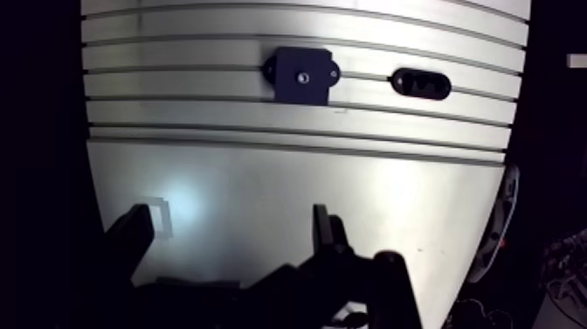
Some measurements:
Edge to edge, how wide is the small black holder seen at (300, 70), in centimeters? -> 7.6
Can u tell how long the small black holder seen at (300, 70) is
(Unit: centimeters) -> 11.7
